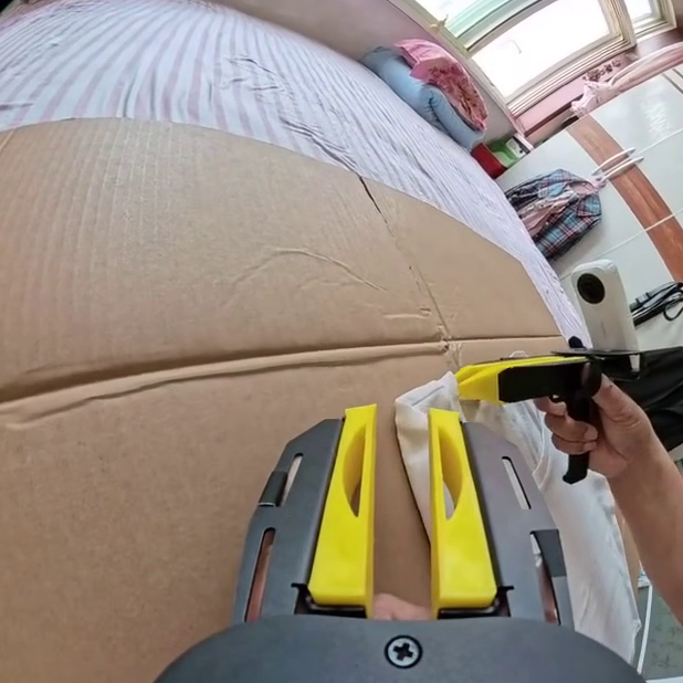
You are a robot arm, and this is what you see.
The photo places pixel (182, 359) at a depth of 196 millimeters.
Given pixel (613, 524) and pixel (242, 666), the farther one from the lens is pixel (613, 524).
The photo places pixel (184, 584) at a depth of 124 millimeters.
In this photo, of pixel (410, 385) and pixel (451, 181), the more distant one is pixel (451, 181).
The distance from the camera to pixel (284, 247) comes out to 306 millimeters.
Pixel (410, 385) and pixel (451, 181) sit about 1067 millimeters from each other.
